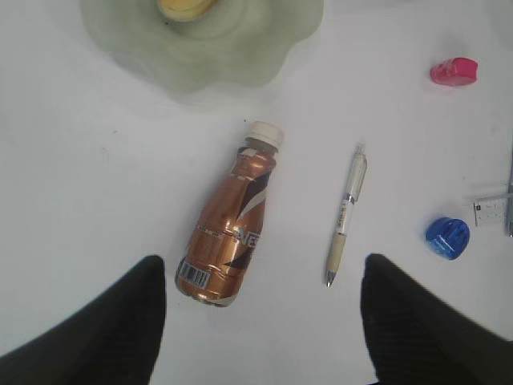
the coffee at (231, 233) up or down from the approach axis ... down
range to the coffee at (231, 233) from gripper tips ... 21.3 centimeters
